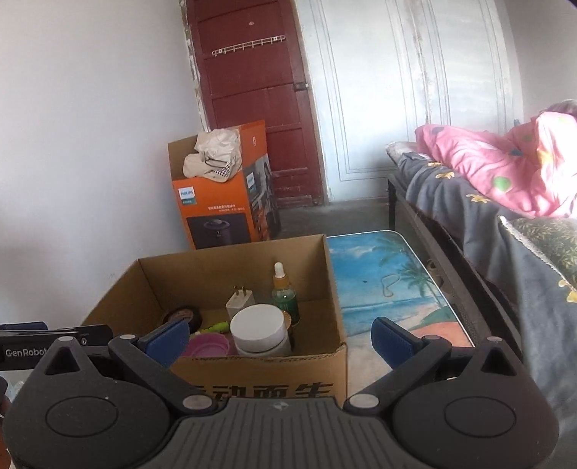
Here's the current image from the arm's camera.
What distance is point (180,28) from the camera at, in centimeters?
About 159 cm

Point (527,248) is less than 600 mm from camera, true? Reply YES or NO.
YES

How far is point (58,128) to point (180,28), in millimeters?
About 1412 mm

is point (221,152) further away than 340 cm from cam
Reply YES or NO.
NO

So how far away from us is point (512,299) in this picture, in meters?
About 0.30 m

